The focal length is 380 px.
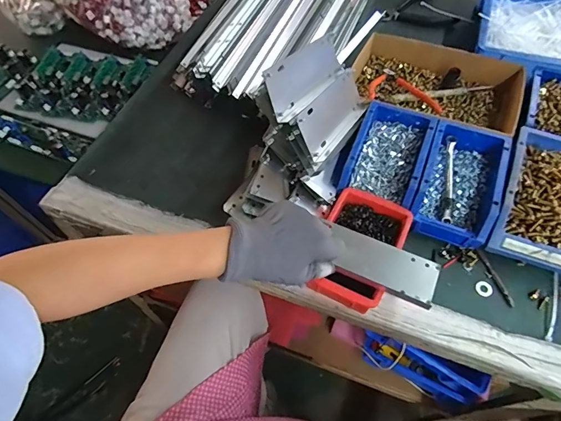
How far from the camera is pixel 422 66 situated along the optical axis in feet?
2.255

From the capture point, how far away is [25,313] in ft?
0.971

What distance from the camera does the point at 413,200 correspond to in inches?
19.93

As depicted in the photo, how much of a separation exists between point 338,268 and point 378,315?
0.289 feet

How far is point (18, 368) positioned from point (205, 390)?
317mm

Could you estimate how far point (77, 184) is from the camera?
0.597m

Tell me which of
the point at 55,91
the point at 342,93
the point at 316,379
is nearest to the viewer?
the point at 342,93

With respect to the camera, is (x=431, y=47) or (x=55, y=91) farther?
(x=55, y=91)

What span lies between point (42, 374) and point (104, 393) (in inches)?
8.38

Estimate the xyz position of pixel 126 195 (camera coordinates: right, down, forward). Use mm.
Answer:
(-236, -23, 588)

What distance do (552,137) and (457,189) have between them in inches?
5.94

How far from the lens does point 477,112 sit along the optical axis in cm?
64.5

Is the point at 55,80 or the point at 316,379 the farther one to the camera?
the point at 316,379

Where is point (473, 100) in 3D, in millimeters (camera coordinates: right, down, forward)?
(331, -189, 658)

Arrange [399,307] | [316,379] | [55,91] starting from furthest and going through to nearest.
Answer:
1. [316,379]
2. [55,91]
3. [399,307]

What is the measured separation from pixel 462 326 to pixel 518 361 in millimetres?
67

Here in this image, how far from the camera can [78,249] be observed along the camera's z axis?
1.132ft

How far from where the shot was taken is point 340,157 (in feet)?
1.792

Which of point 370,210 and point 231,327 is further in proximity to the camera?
point 231,327

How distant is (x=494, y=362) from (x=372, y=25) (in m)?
0.662

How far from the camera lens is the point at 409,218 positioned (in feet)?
1.640

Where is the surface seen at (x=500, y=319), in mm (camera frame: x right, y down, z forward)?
(277, 137, 482)

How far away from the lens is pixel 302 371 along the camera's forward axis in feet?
3.640
